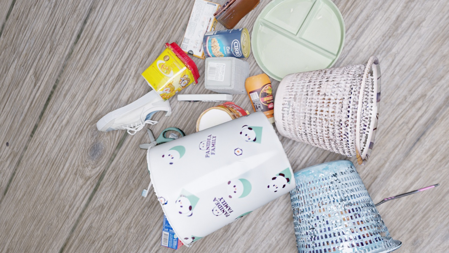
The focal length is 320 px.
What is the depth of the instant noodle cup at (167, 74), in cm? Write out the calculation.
Edges: (164, 49), (197, 83)
Physical size parallel to the image plane: about 12.8 cm
Size in the image = sqrt((197 - 164)^2 + (83 - 49)^2) = 47 px
Distance = focal length * physical size / size in the image = 320 * 12.8 / 47 = 87.1 cm
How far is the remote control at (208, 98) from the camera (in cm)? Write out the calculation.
Edges: (177, 97), (232, 97)
Physical size parallel to the image plane: about 15.3 cm
Size in the image = 232 - 177 = 55 px
Distance = focal length * physical size / size in the image = 320 * 15.3 / 55 = 89.0 cm
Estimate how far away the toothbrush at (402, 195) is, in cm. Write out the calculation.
Edges: (374, 204), (438, 183)
Physical size parallel to the image plane: about 15.6 cm
Size in the image = sqrt((438 - 374)^2 + (204 - 183)^2) = 67 px
Distance = focal length * physical size / size in the image = 320 * 15.6 / 67 = 74.5 cm
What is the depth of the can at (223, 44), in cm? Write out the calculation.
Edges: (202, 42), (250, 42)
Physical size parallel to the image plane: about 12.5 cm
Size in the image = 250 - 202 = 48 px
Distance = focal length * physical size / size in the image = 320 * 12.5 / 48 = 83.3 cm
